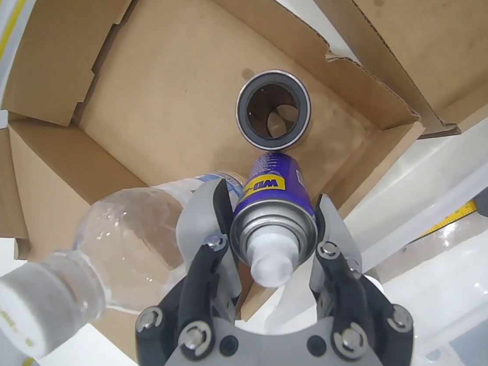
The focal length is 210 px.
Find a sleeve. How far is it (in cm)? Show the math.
Location: (305, 108)
Edges: (273, 69), (273, 151)
Size in the image = 151 - 69 = 82 px
Actual size: about 5.2 cm
Distance from the camera = focal length * actual size / size in the image = 210 * 5.2 / 82 = 13.3 cm
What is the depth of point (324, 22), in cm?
18.1
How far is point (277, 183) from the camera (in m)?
0.12
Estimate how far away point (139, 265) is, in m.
0.09
